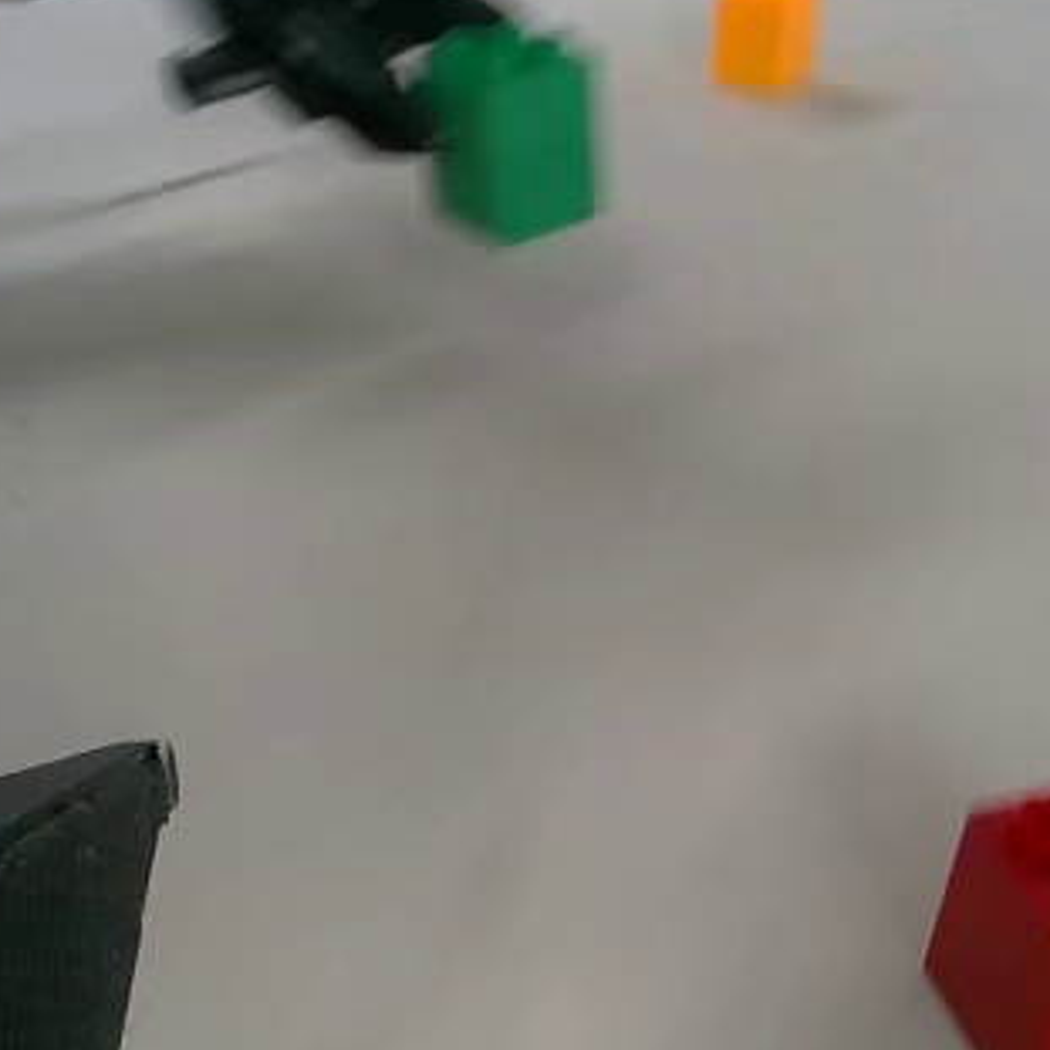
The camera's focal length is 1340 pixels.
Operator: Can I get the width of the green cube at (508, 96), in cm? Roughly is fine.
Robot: 4 centimetres
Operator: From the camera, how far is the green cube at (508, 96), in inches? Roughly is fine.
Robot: Approximately 13 inches.
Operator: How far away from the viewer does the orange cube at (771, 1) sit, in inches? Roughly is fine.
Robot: 20 inches, roughly.
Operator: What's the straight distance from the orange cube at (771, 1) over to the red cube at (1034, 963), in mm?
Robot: I'd say 436 millimetres.
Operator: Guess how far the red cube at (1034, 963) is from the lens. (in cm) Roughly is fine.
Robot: Approximately 18 centimetres.
